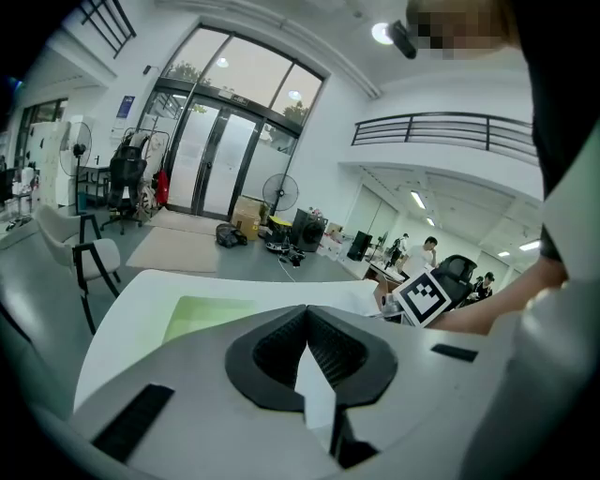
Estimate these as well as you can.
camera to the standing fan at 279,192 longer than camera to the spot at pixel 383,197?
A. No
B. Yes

A.

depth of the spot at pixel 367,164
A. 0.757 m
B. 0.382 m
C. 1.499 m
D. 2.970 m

D.

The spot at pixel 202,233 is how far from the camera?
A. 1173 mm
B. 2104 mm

B.

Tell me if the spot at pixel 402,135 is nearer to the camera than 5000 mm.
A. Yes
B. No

A.

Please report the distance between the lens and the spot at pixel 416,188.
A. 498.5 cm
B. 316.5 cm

B.

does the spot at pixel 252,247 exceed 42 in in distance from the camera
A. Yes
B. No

A.

